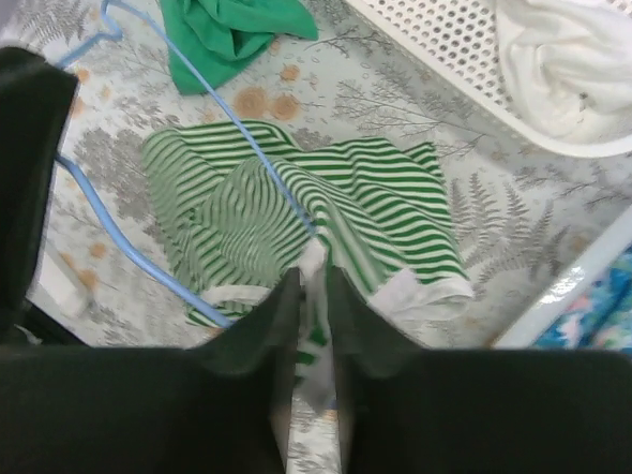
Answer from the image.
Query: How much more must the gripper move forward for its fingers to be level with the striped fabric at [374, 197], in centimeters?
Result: 16.6
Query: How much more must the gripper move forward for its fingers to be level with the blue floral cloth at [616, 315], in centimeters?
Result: 6.6
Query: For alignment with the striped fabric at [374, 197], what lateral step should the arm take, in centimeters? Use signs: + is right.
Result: 4.8
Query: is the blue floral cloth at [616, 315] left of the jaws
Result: No
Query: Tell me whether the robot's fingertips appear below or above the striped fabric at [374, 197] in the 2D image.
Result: Below
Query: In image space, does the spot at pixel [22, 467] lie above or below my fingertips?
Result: Below
